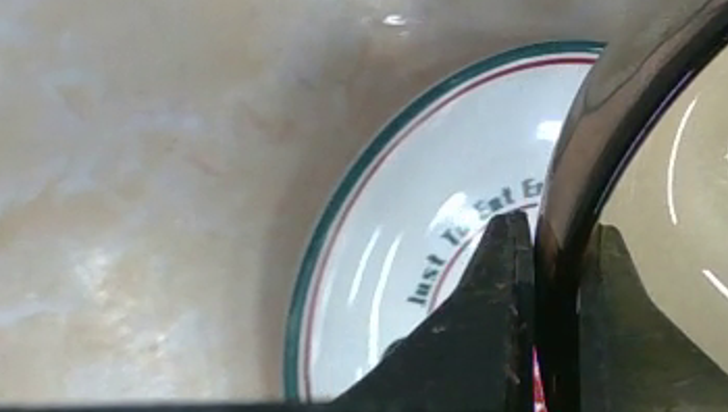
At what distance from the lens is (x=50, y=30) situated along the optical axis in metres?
0.266

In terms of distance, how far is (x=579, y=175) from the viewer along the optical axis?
11.5cm

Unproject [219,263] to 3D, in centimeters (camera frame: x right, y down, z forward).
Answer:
(-4.2, 1.7, 29.2)

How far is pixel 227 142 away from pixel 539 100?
0.335ft

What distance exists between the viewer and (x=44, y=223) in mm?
275

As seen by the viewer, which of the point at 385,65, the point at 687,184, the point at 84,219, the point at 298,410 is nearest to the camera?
the point at 298,410

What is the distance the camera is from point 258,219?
0.964 ft

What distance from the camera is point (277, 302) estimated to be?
0.301 meters

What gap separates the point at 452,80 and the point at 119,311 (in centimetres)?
11.9

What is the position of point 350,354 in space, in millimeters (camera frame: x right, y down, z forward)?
(-3, 47, 302)

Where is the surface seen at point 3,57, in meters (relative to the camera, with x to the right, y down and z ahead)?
(-0.095, -0.041, 0.264)

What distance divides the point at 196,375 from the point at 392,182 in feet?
0.273

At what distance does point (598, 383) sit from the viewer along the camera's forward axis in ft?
0.265

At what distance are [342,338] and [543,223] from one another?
0.177m

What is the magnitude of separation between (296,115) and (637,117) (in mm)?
195

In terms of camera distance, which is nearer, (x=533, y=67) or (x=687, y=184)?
(x=687, y=184)

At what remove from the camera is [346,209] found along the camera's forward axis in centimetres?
28.0

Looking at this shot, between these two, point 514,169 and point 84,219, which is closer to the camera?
point 84,219

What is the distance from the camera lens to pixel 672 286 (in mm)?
166

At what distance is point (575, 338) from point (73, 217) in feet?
0.668

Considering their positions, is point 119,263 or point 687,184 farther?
point 119,263

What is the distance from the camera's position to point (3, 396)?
0.280m

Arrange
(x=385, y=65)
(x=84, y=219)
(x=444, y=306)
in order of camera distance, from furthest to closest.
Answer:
(x=385, y=65) > (x=84, y=219) > (x=444, y=306)
